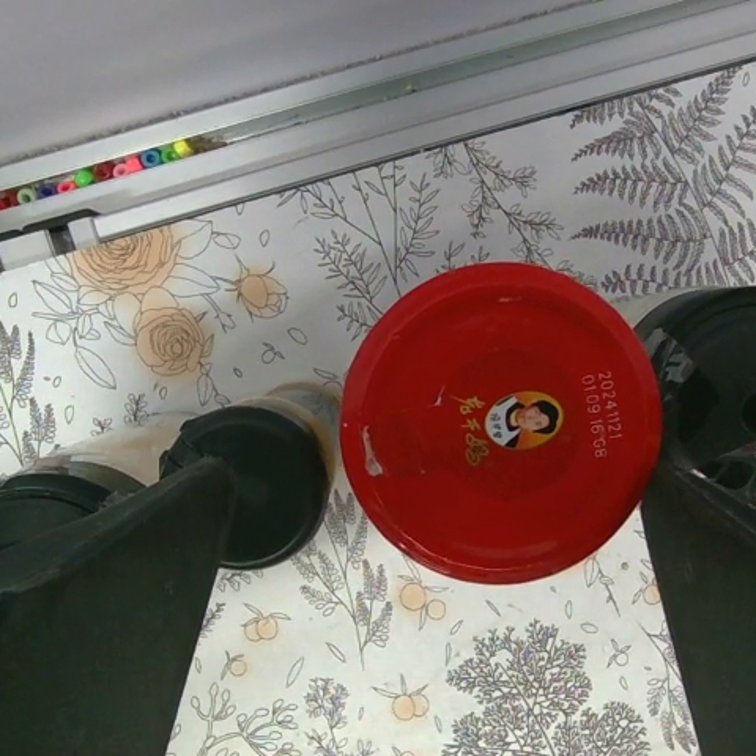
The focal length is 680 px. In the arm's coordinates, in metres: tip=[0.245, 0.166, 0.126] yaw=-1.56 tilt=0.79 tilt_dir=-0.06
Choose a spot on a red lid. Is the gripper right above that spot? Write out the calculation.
Red lid: pixel (498, 433)
Going straight down, the gripper lands at: (436, 473)
Offset right in the picture ≈ 0.012 m
Offset up in the picture ≈ 0.011 m
Picture right, in the arm's axes = (cos(yaw), sin(yaw)) = (cos(-1.56), sin(-1.56)) = (0.011, -1.000)
Picture up, in the arm's axes = (-sin(yaw), cos(yaw)) = (1.000, 0.011)
Move = offset right · picture right + offset up · picture up = 0.012 · (0.011, -1.000) + 0.011 · (1.000, 0.011) = (0.011, -0.012) m
New position = tip + move = (0.245, 0.166) + (0.011, -0.012) = (0.256, 0.154) m
Length of the move = √(0.011² + (-0.012)²) = 0.016 m
Lined up (within 0.02 m)? 0.016 < 0.02, so yes
